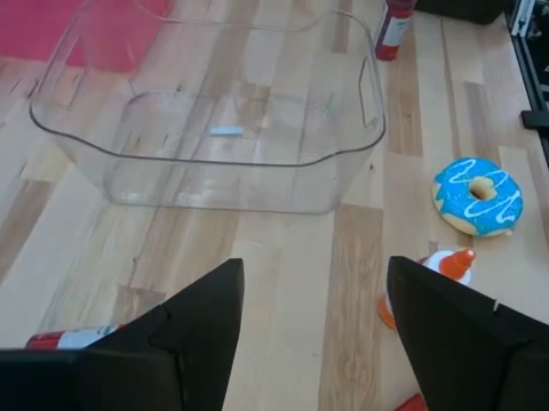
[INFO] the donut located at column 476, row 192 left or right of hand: right
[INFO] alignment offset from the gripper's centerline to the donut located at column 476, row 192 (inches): 6.9 to the right and 2.1 down
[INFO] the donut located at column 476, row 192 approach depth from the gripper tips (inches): 9.8
